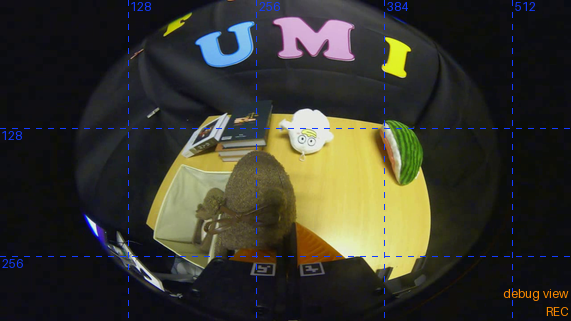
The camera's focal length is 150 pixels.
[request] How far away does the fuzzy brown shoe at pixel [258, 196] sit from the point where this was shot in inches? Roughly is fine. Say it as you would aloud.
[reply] Five inches
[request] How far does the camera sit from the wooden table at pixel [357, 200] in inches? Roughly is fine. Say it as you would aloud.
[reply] Sixteen inches
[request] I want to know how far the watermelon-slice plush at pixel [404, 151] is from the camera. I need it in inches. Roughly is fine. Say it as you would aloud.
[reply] Fifteen inches
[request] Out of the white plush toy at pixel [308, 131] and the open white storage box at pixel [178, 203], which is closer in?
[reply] The open white storage box
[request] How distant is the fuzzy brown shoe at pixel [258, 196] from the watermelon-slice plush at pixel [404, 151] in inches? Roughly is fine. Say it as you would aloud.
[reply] Nineteen inches
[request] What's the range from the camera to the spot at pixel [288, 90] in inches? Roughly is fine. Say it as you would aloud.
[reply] Twenty-six inches
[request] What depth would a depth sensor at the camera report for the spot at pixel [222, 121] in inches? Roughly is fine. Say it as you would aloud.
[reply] Twenty-two inches
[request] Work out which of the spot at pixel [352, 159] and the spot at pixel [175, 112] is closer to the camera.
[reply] The spot at pixel [352, 159]
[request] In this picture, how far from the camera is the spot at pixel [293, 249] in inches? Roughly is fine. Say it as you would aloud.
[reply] Four inches
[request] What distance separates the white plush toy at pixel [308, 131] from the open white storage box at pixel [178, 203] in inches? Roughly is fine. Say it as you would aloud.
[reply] Nineteen inches
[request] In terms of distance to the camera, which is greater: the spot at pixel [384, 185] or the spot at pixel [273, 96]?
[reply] The spot at pixel [273, 96]
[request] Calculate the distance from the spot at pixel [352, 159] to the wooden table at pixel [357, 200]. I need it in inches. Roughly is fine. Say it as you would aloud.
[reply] Seven inches
